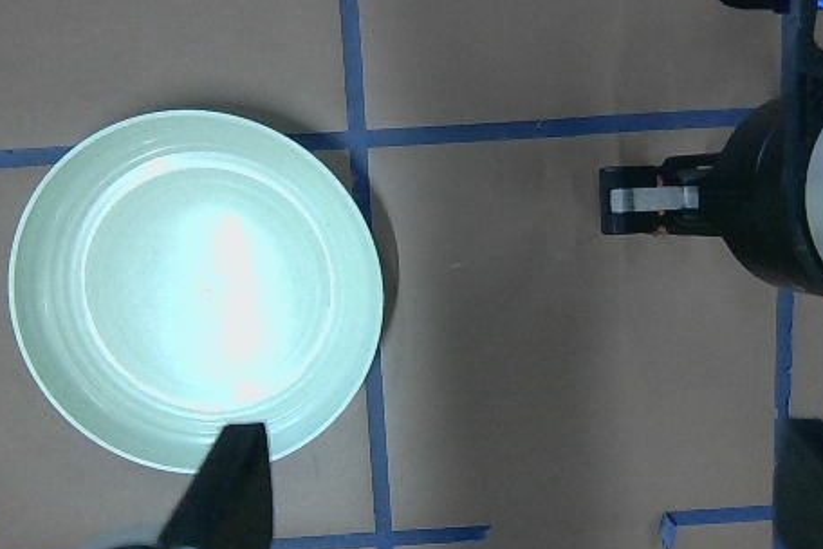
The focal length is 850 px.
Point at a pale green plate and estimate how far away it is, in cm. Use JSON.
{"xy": [199, 284], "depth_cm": 46.4}
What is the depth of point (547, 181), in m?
0.47
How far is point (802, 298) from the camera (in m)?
0.48
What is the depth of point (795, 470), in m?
0.14
